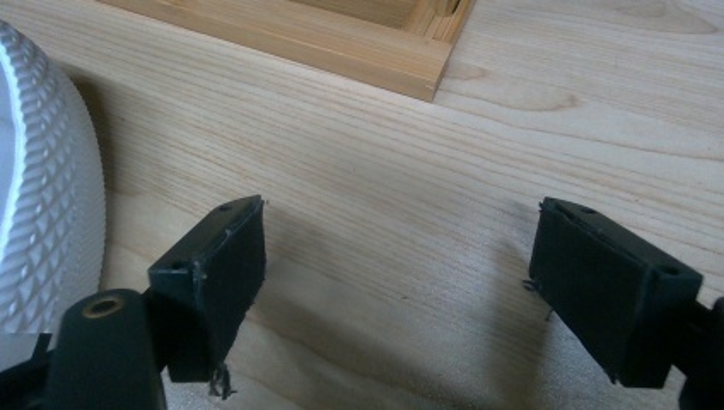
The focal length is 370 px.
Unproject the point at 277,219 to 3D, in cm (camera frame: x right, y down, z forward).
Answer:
(-2.5, 0.5, 11.3)

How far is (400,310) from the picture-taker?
0.100 metres

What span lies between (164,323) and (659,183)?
0.143m

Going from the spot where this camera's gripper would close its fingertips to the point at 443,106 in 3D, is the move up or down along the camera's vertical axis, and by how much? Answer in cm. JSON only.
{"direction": "up", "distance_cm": 4.2}

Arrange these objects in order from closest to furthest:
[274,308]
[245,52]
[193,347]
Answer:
[193,347]
[274,308]
[245,52]

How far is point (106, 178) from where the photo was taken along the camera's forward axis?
0.120 meters

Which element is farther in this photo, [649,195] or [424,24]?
[424,24]

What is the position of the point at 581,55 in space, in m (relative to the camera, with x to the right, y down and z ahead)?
(0.087, -0.059, 0.145)

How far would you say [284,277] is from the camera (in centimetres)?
10.4

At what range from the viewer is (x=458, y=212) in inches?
4.45

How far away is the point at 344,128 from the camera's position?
129mm

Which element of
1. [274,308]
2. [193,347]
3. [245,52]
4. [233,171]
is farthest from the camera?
[245,52]

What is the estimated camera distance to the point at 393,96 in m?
0.135

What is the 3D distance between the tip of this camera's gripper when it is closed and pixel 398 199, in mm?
9

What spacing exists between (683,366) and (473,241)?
0.176 feet

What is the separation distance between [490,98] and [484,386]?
9.6 centimetres

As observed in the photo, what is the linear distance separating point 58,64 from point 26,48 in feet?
0.217

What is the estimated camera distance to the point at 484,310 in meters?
0.100

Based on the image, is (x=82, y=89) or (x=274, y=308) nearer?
(x=274, y=308)

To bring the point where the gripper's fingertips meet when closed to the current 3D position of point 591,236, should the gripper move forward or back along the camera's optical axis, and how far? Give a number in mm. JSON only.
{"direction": "back", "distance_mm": 40}

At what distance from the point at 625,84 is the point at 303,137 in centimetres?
12.2

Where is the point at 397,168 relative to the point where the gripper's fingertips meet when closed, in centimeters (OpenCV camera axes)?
(0.3, -1.8, 0.8)

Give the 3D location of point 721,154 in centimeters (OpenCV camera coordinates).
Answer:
(12.0, -1.7, 12.3)

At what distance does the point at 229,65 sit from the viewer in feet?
0.470

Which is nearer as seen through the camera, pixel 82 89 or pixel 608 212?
pixel 608 212

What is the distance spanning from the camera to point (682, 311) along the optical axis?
0.062 m
